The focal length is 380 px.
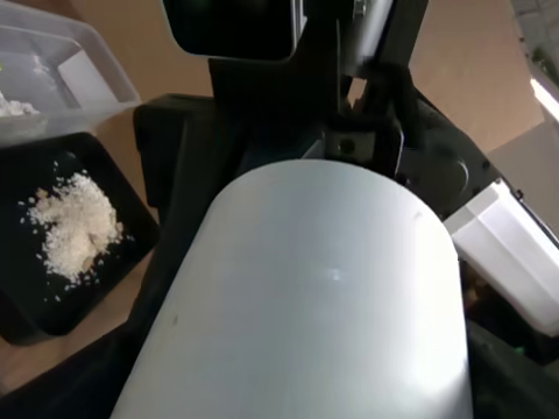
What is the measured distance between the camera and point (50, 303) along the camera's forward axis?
0.402 meters

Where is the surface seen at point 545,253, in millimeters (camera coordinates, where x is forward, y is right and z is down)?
(255, 186, 31)

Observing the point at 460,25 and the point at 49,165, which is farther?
the point at 460,25

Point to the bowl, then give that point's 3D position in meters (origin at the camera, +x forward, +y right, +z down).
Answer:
[313, 290], at (0.070, 0.006, 0.015)

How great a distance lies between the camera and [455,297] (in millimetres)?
89

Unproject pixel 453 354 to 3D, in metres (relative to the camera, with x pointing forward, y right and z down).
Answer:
(0.077, 0.036, 0.030)

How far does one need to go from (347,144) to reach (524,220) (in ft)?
0.557

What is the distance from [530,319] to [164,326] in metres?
0.307

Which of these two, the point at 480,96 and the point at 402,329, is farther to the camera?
the point at 480,96

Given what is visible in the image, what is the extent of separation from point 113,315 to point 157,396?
461mm

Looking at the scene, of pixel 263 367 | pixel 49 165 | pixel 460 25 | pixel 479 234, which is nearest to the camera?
pixel 263 367

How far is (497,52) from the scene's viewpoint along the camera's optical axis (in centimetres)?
74.4

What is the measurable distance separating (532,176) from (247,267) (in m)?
3.660

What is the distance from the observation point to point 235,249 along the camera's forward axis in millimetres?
81

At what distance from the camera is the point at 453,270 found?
9.4 centimetres

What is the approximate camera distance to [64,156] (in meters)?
0.530

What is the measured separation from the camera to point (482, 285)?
0.275 metres

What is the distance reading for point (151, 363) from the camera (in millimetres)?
71
